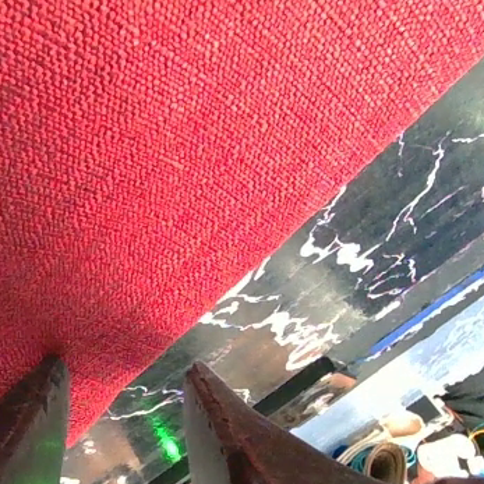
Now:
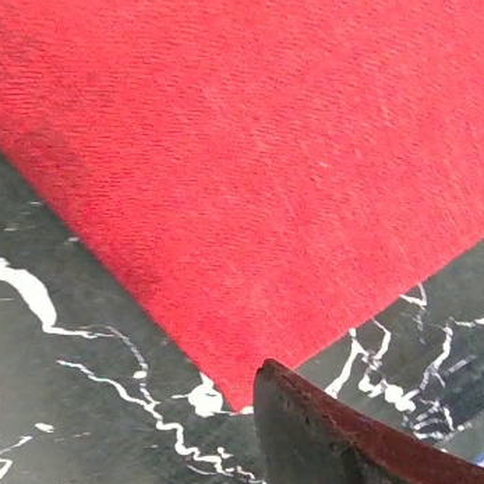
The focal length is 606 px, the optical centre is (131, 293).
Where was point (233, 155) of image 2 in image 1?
out of view
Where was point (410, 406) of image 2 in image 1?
[367, 264]
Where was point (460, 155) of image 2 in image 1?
out of view
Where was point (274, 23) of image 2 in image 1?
out of view
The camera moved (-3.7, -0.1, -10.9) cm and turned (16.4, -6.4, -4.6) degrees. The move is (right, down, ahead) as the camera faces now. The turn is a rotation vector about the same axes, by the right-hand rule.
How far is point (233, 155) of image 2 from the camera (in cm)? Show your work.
Match in image 1: out of view, so can't triangulate
Estimated depth ≈ 15.7 cm
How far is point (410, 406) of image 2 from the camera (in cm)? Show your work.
Match in image 1: (367, 264)
Lens distortion: small
Corrected for the turn = (367, 264) rotated by (-16.4, 6.4, 4.6) degrees = (453, 468)
Shift in y = 468 - 406 = 62 px
Pixels from centre = 468 - 293 = 175 px
Depth = (focal length · move down - pixels from centre · move ahead) / shift = (606 · (-0.1) - 175 · (-10.9)) / 62 = (-60.6 - (-1907.5)) / 62 = 1846.9 / 62 = 29.8 cm
